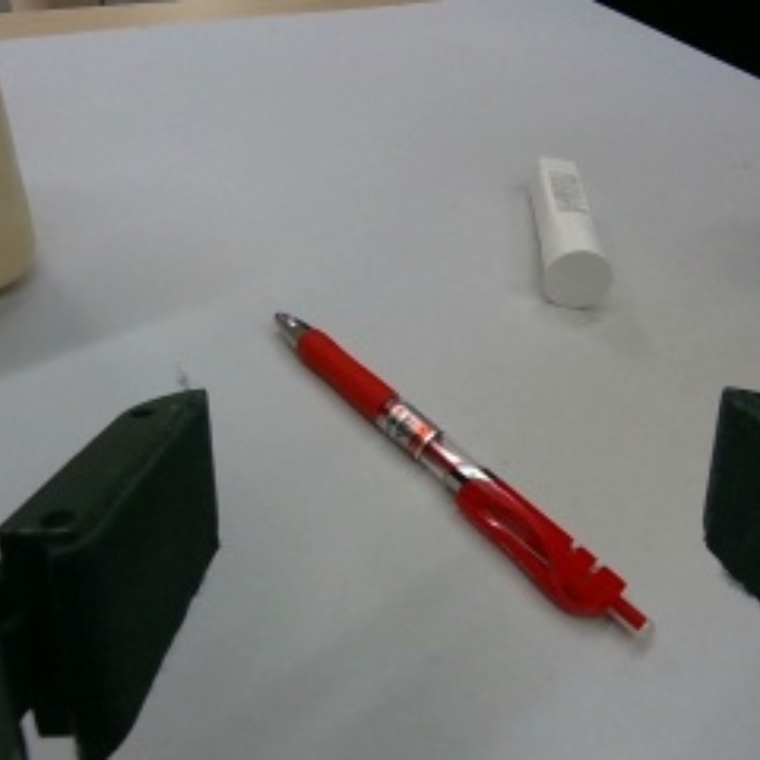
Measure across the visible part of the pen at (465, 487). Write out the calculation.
Actual size: about 13.8 cm
Edge pixels: (283, 336), (633, 628)
Apparent size = sqrt((633 - 283)^2 + (628 - 336)^2) = 456 px
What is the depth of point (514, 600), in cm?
18.0
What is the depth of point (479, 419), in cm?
22.5
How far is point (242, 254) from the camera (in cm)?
26.8
